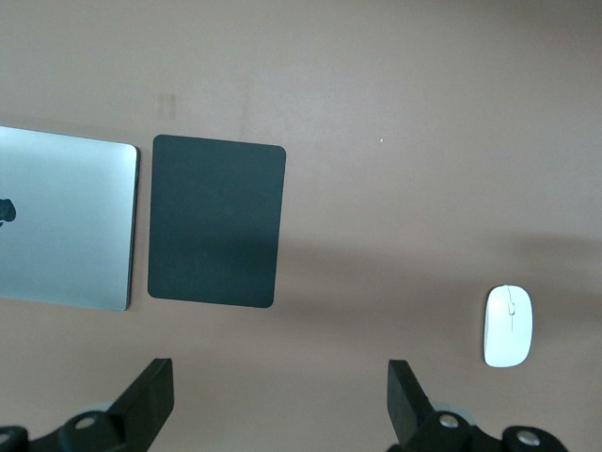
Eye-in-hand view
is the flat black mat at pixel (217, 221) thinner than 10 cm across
Nope.

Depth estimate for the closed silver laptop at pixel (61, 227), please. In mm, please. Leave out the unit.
443

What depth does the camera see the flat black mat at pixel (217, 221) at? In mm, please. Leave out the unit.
456

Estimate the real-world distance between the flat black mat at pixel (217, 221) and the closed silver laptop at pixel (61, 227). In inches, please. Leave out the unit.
7.5

